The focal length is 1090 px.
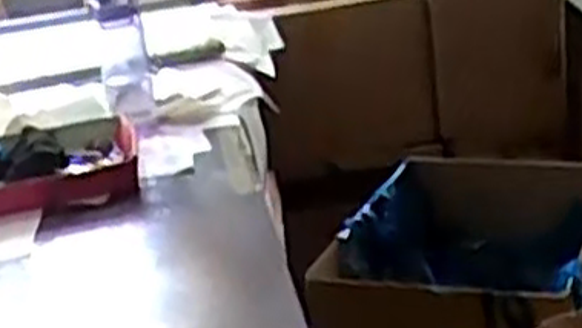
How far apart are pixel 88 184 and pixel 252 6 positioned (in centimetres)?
125.7

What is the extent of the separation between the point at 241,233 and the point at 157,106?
1.823 feet

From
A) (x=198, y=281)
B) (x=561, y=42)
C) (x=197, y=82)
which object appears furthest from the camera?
(x=561, y=42)

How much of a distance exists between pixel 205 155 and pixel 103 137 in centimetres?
16.9

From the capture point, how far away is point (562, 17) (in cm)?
226.4

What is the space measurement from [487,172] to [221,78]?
0.551m

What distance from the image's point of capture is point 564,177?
6.920 ft

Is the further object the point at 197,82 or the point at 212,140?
the point at 197,82

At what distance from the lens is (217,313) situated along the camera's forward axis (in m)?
1.215

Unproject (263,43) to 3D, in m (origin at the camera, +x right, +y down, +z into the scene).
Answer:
(-0.064, -0.278, 2.533)

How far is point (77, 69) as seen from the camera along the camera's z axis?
2.078m

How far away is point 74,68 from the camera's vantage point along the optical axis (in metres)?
2.082

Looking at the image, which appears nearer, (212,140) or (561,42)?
(212,140)

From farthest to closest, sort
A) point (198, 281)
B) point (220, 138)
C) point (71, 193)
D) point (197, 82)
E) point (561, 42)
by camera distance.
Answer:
point (561, 42)
point (197, 82)
point (220, 138)
point (71, 193)
point (198, 281)

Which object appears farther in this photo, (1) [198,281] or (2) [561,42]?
(2) [561,42]

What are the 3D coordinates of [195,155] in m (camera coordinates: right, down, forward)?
(-0.153, -0.013, 1.751)

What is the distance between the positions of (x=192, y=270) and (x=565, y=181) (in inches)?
42.12

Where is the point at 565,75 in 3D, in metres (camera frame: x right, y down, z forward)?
(0.673, -0.216, 2.668)

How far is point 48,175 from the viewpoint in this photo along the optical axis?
5.317 ft

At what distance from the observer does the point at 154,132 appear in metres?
1.830

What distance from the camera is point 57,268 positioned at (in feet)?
4.628

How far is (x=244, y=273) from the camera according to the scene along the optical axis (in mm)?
1273

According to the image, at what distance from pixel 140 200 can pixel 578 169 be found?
91.3 centimetres
